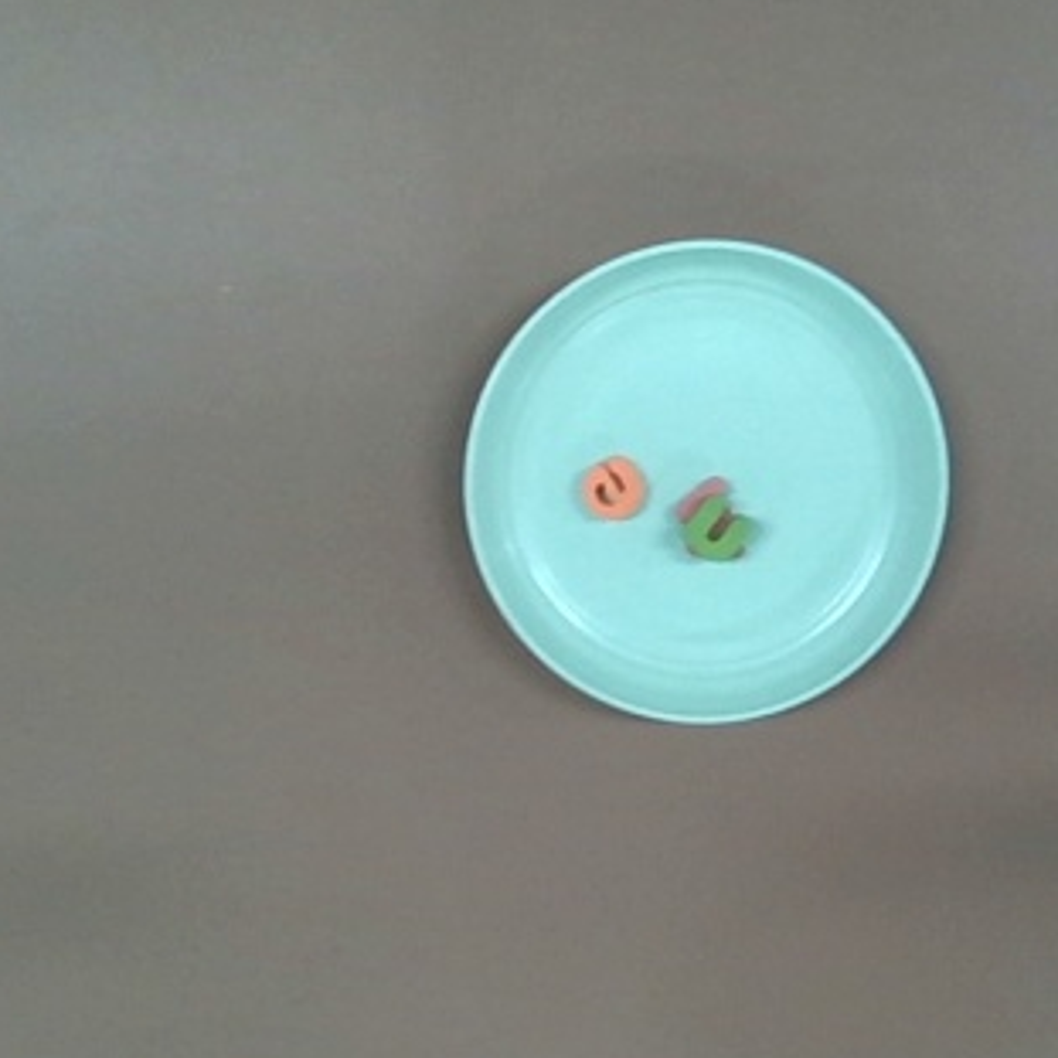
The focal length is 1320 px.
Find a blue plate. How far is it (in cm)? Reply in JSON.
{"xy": [736, 362], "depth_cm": 54.8}
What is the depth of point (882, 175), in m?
0.54
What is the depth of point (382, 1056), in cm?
61.8
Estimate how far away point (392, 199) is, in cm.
53.7
